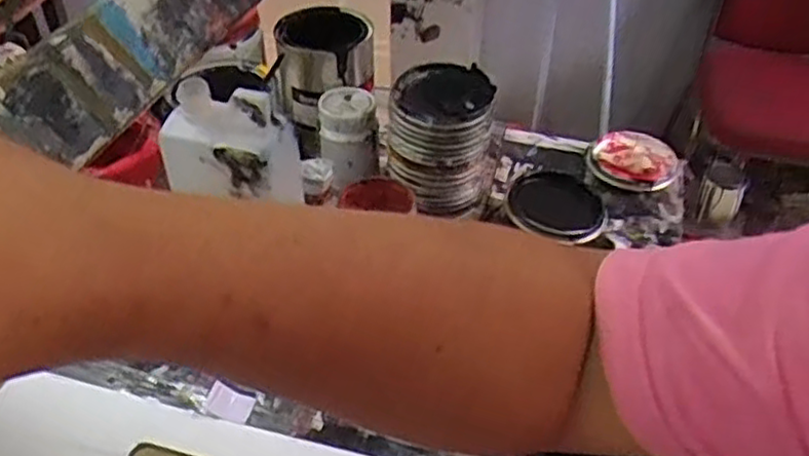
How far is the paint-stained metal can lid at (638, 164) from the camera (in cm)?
85.8
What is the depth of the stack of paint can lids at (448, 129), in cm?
75.4
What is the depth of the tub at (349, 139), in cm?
78.5
